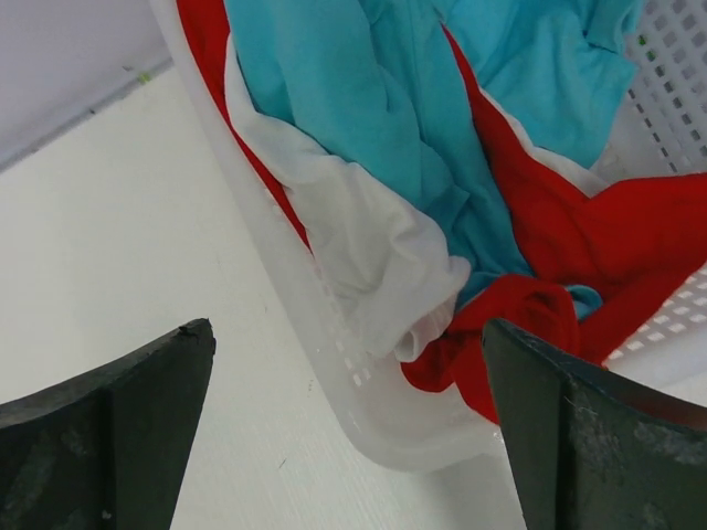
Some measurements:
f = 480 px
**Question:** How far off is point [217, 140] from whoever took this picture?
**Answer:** ~0.266 m.

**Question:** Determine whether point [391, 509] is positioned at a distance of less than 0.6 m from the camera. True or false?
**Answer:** True.

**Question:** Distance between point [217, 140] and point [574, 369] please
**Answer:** ~0.227 m.

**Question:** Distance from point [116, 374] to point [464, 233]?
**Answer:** ~0.237 m.

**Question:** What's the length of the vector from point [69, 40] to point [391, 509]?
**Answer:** ~0.407 m.

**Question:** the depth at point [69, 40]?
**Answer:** ~0.335 m.

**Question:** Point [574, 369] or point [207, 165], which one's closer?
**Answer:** Point [574, 369].

